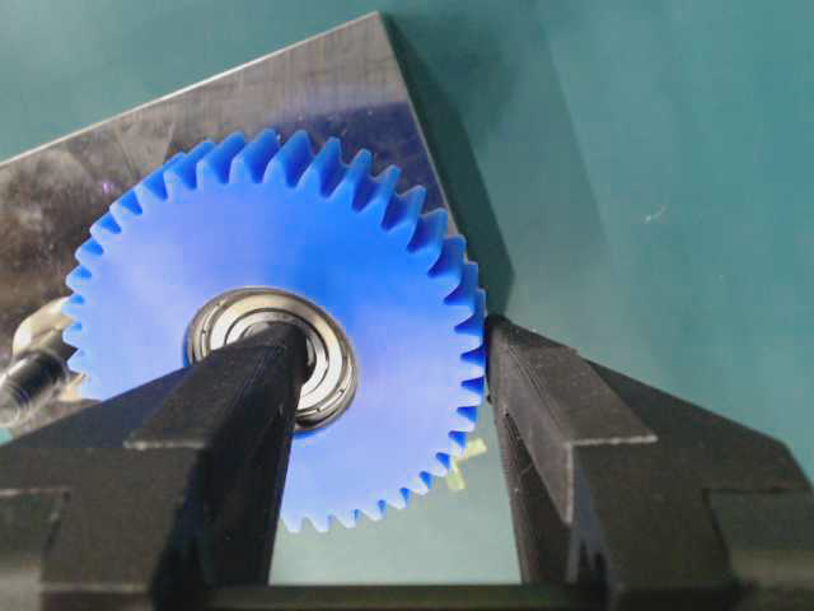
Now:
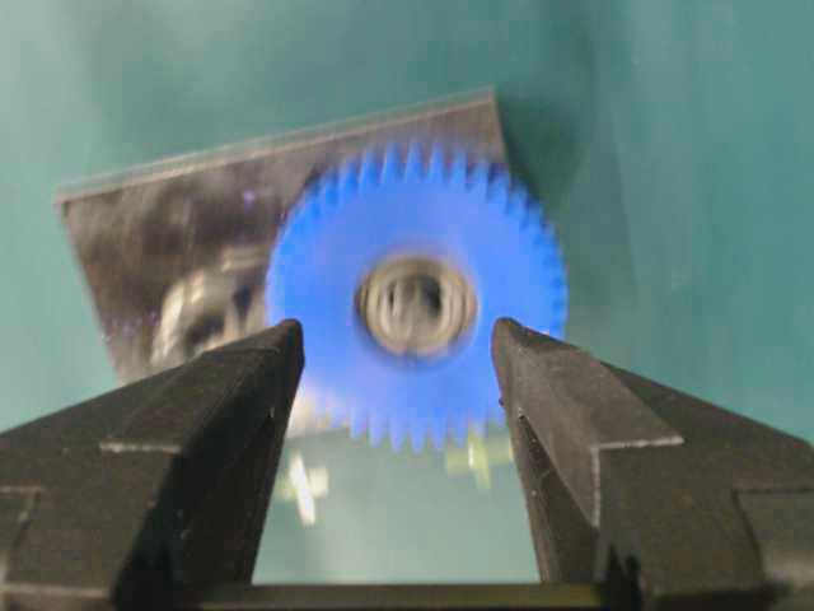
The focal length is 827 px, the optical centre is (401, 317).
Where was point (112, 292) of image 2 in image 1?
out of view
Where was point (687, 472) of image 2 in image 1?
on the gripper
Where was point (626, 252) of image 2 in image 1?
[585, 184]
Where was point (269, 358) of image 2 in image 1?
on the gripper
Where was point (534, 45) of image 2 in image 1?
out of view
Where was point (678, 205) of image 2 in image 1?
[642, 117]
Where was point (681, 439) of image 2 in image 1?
on the gripper
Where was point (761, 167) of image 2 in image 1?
[741, 54]
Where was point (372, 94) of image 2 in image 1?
[243, 31]
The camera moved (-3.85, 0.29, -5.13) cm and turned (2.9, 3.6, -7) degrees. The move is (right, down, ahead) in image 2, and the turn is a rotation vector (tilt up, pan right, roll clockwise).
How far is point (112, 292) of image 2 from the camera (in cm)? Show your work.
Same point in image 1: out of view, so can't triangulate
Estimated depth ≈ 27.9 cm
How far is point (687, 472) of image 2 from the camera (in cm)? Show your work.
Same point in image 1: it moves with the camera, so can't triangulate
Estimated depth ≈ 8.3 cm
